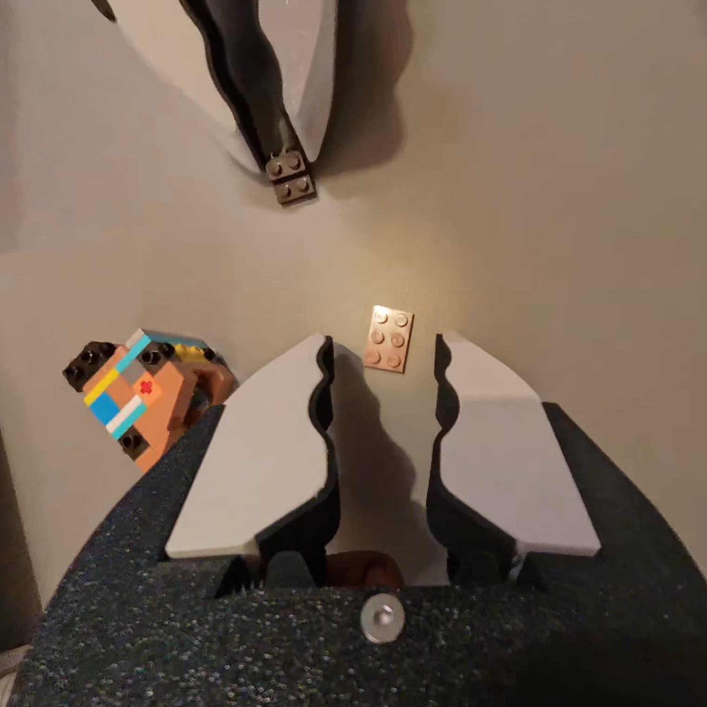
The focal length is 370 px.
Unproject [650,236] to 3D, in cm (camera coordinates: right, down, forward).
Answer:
(11.1, -4.4, 13.1)

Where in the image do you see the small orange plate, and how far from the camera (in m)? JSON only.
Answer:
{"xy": [388, 339], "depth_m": 0.150}

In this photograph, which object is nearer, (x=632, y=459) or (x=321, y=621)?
(x=321, y=621)

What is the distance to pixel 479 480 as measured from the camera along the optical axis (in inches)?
2.78

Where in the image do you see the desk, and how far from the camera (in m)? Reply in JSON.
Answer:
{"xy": [544, 168], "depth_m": 0.142}

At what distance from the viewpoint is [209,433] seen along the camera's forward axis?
8.8 cm

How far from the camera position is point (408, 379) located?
0.485ft

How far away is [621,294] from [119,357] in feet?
0.60

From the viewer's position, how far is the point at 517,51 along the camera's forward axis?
147mm

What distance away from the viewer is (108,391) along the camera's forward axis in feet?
0.45

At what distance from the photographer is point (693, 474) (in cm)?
12.2

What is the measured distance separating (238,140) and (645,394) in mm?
177

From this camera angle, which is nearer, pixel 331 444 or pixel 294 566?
pixel 294 566

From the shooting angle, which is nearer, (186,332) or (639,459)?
(639,459)

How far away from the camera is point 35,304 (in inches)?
7.42

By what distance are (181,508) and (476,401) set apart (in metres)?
0.07

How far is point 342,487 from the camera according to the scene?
0.494ft

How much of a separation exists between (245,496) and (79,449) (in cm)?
14.8

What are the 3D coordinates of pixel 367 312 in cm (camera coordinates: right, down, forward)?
(0.7, -1.7, 15.3)
